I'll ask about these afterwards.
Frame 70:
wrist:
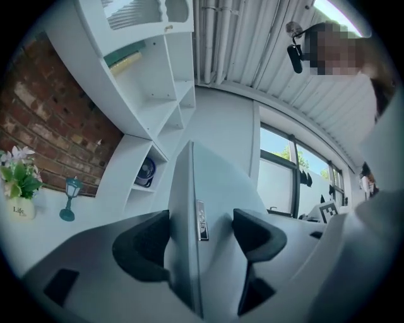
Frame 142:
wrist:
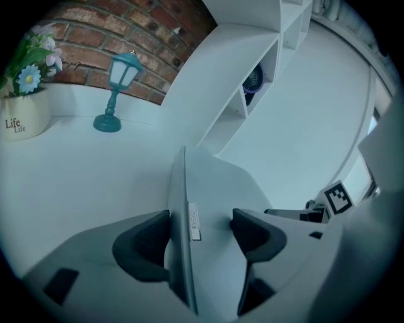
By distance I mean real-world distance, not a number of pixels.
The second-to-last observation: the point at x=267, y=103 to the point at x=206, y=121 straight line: 46.9 inches
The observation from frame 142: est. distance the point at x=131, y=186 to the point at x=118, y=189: 0.9 inches
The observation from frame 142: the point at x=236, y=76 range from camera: 7.3 inches
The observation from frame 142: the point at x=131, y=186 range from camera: 5.3 inches
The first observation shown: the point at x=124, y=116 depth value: 12.4 inches
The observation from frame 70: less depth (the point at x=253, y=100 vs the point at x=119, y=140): the point at x=119, y=140
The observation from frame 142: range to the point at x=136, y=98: 9.4 inches
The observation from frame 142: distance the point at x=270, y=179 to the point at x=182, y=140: 20.5 inches
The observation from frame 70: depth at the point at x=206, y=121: 44.8 inches
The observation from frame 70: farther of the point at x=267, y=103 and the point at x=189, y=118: the point at x=267, y=103
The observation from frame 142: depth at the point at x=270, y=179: 18.7 inches
